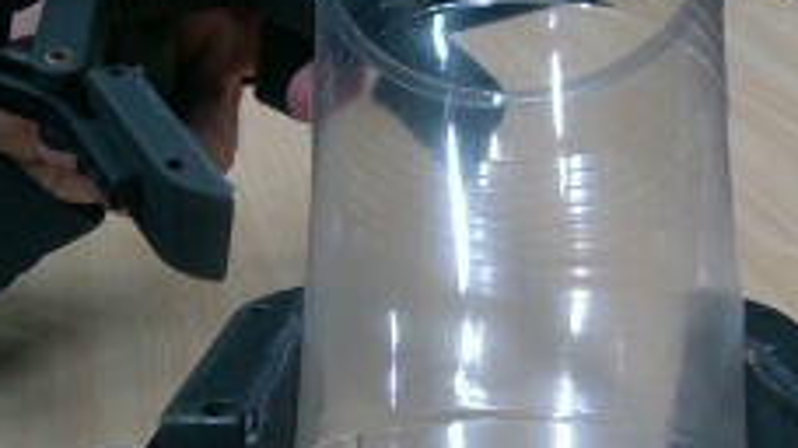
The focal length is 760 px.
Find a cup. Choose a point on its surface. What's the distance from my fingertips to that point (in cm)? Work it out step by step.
Where the fingertips would meet: pixel (485, 358), depth ~ 11.2 cm
Cup: pixel (523, 428), depth ~ 6.8 cm
Ahead = object depth - fingertip depth = 6.8 - 11.2 = -4.4 cm
Right of the fingertips ~ 0.0 cm
Down from the fingertips ~ 0.4 cm
Distance = sqrt(ahead**2 + right**2 + down**2) = sqrt((-4.4)**2 + 0.0**2 + 0.4**2) = 4.4 cm
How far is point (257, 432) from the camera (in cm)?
7.2
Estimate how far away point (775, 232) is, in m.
0.383
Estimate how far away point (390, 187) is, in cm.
7.9
